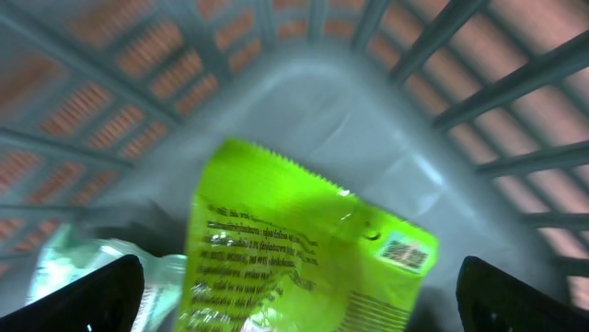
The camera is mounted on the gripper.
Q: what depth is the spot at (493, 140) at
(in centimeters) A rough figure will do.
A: approx. 14 cm
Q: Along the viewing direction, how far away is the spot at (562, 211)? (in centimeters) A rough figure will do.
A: approx. 13 cm
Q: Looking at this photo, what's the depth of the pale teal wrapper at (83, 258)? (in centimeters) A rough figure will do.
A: approx. 15 cm
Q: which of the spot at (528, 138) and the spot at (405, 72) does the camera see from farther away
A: the spot at (405, 72)
